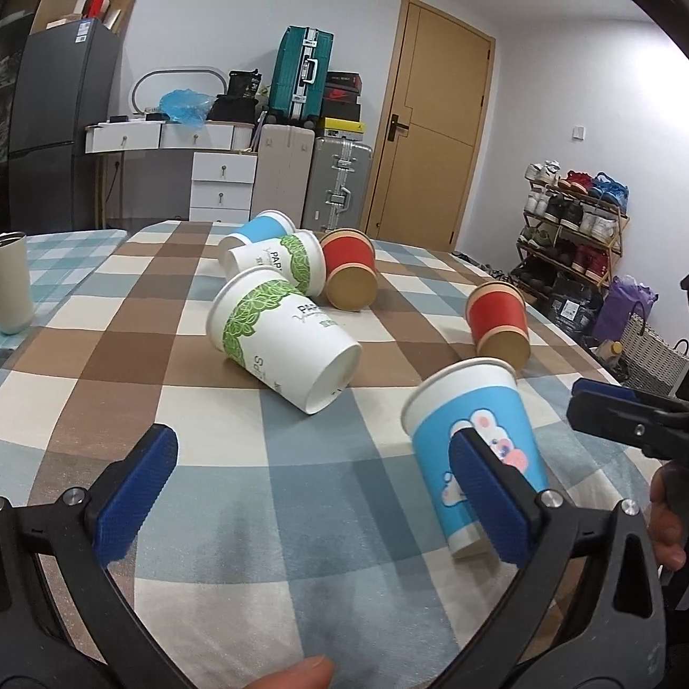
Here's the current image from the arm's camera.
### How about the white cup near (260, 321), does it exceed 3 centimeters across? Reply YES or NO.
YES

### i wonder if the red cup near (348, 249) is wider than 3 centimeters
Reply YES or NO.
YES

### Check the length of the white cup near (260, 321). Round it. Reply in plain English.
The longest visible dimension of the white cup near (260, 321) is 12 centimeters.

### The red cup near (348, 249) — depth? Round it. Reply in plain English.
From the viewpoint of this photo, the red cup near (348, 249) is 38 centimeters away.

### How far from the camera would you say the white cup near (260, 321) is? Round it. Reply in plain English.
The estimated depth of the white cup near (260, 321) from the camera is 22 centimeters.

